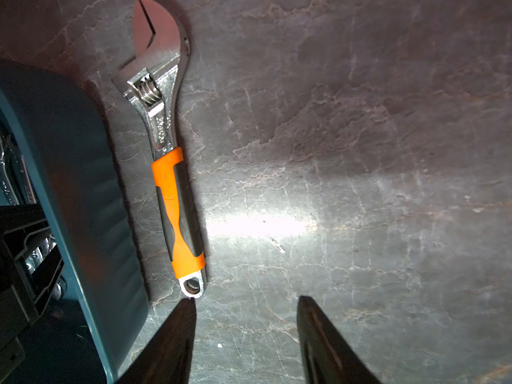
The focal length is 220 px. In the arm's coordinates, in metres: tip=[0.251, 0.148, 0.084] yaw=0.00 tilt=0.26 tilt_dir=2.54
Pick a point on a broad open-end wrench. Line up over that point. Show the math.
Broad open-end wrench: pixel (148, 80)
Spot straight below the gripper: (266, 228)
Gap right in the picture ≈ -0.077 m
Gap up in the picture ≈ 0.096 m
Picture right, in the arm's axes = (cos(yaw), sin(yaw)) = (cos(0.00), sin(0.00)) = (1.000, 0.000)
Picture up, in the arm's axes = (-sin(yaw), cos(yaw)) = (0.000, 1.000)
Move = gap right × picture right + gap up × picture up = -0.077 × (1.000, 0.000) + 0.096 × (0.000, 1.000) = (-0.077, 0.096) m
Goal = tip + move = (0.251, 0.148) + (-0.077, 0.096) = (0.174, 0.244) m
Distance to move = √((-0.077)² + 0.096²) = 0.123 m
Already lined up (within 0.02 m)? 0.123 ≥ 0.02, so no
